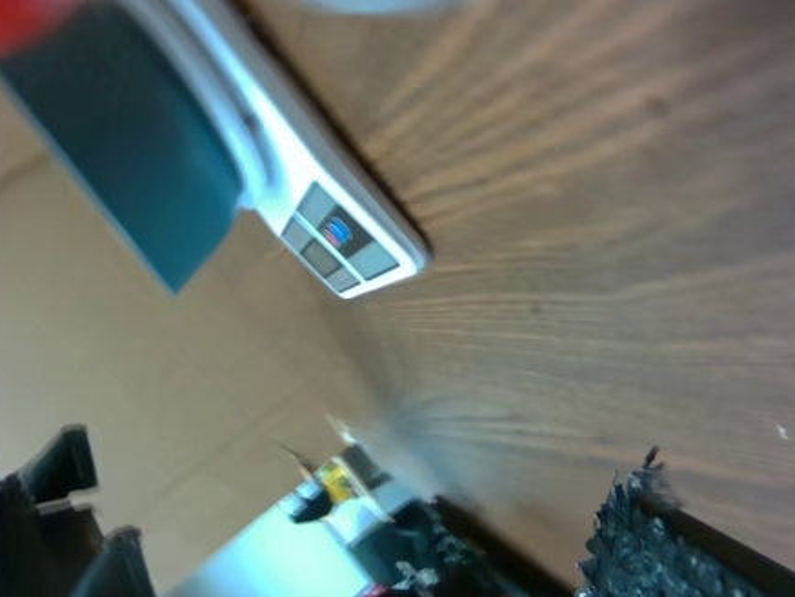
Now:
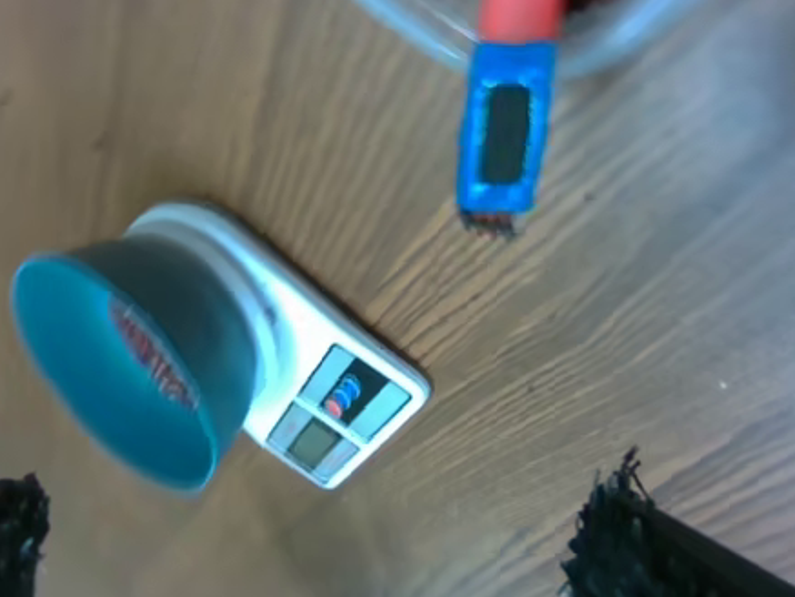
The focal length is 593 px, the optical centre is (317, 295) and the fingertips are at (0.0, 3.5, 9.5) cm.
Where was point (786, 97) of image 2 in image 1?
out of view
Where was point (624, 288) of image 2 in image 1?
[676, 261]
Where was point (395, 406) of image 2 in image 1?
[385, 265]
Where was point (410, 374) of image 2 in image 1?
[401, 237]
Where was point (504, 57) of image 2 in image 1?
out of view
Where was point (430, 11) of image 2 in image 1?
out of view
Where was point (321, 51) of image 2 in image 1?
out of view
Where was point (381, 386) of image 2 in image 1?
[367, 241]
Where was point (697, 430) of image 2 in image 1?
[730, 452]
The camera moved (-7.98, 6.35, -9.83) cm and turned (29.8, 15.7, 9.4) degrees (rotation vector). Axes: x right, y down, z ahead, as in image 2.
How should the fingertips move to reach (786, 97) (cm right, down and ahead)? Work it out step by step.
Match in image 1: out of view, so can't triangulate
Depth by eye ≈ 19.2 cm
Right of the camera ≈ 15.4 cm
Down from the camera ≈ -6.5 cm
Offset = (right, down, depth) − fingertips = (15.4, -6.5, 19.2) − (0.0, 3.5, 9.5) = (15.4, -10.0, 9.7) cm
Between the fingers? no
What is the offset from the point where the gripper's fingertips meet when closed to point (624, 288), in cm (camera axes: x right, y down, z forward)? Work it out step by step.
Match in image 1: (676, 261)
Lens distortion: small
With the camera's turn undone = (676, 261) rotated by (-29.8, -15.7, -9.4) degrees = (515, 529)
Parallax in y = 529 − 288 = 241 px
Pixels from centre = 529 − 295 = 234 px
Depth = (focal length × move down − pixels from centre × move ahead) / parallax = (593 × 6.35 − 234 × (-9.83)) / 241 = (3765.55 − (-2300.22)) / 241 = 6065.77 / 241 = 25.2 cm
Right of the camera ≈ 13.2 cm
Down from the camera ≈ -0.3 cm
Offset = (right, down, depth) − fingertips = (13.2, -0.3, 25.2) − (0.0, 3.5, 9.5) = (13.2, -3.8, 15.7) cm
Between the fingers? no
